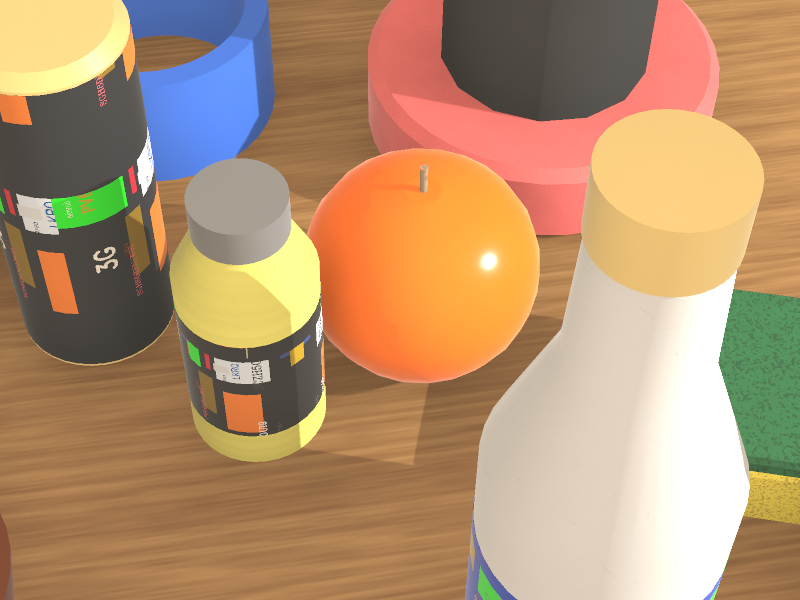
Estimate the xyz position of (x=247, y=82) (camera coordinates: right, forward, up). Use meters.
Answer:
(-0.057, 0.568, 0.082)

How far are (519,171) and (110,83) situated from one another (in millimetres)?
164

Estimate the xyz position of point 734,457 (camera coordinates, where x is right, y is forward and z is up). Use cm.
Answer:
(7.0, 31.8, -3.3)

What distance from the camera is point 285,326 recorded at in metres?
0.449

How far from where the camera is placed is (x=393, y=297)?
0.468 metres

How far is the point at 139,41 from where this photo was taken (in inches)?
24.77

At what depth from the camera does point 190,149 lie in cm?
57.0

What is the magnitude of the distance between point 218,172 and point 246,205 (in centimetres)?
1.6

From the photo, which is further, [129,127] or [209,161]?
[209,161]

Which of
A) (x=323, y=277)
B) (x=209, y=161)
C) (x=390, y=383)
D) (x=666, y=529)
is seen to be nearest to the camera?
(x=666, y=529)

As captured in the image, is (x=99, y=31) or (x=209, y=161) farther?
(x=209, y=161)

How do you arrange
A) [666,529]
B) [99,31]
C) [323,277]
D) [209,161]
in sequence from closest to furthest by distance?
[666,529] < [99,31] < [323,277] < [209,161]

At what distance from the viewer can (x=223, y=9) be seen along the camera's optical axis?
60.8cm

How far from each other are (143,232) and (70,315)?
0.039 meters

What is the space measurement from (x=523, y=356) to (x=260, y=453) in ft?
0.326

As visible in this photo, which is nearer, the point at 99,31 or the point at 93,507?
the point at 99,31

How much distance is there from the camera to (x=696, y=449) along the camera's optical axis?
0.993 ft

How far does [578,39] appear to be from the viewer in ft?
1.715

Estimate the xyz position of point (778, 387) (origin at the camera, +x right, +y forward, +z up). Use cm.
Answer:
(12.0, 47.9, -2.8)

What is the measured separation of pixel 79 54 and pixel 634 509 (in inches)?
8.38

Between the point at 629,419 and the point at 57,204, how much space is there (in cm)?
22.4

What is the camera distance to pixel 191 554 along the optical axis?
1.561ft

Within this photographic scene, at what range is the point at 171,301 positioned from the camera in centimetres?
52.7
